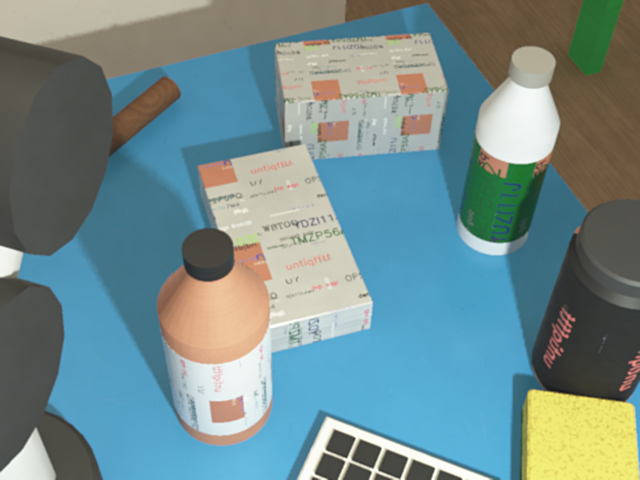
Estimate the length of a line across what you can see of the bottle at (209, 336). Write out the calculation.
Physical span ≈ 6.7 cm
Edges: (162, 338), (270, 334)
Apparent span = sqrt((270 - 162)^2 + (338 - 334)^2) = 108 px
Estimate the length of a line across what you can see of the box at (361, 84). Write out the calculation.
Physical span ≈ 10.1 cm
Edges: (358, 38), (366, 154)
Apparent span = sqrt((366 - 358)^2 + (154 - 38)^2) = 116 px
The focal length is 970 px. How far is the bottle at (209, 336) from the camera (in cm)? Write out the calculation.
Depth = focal length * physical span / apparent span = 970 * 6.7 / 108 = 60.2 cm
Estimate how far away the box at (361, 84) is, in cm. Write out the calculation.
Depth = focal length * physical span / apparent span = 970 * 10.1 / 116 = 84.5 cm
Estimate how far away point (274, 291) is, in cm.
71.1
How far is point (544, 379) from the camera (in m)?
0.69
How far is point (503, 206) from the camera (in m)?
0.74
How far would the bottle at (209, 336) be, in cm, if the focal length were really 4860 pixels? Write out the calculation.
Depth = focal length * physical span / apparent span = 4860 * 6.7 / 108 = 301.5 cm
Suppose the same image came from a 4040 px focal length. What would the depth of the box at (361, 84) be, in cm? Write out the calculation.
Depth = focal length * physical span / apparent span = 4040 * 10.1 / 116 = 351.8 cm
